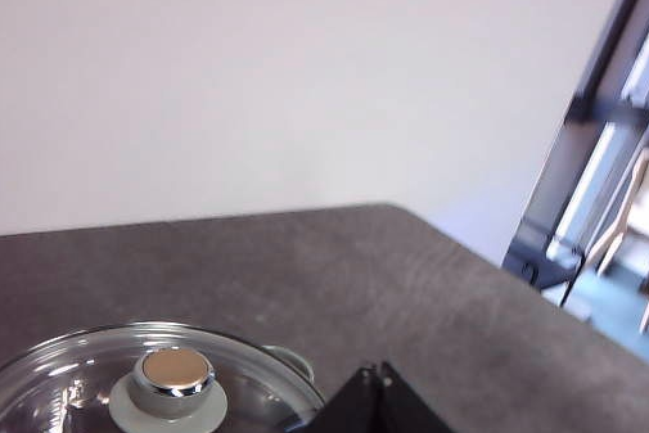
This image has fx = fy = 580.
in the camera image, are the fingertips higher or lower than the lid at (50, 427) Higher.
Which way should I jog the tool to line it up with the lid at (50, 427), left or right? Left.
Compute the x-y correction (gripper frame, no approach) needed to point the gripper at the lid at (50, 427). Left by 21.2 centimetres; down by 16.2 centimetres.
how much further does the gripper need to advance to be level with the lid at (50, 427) 20.7 centimetres.
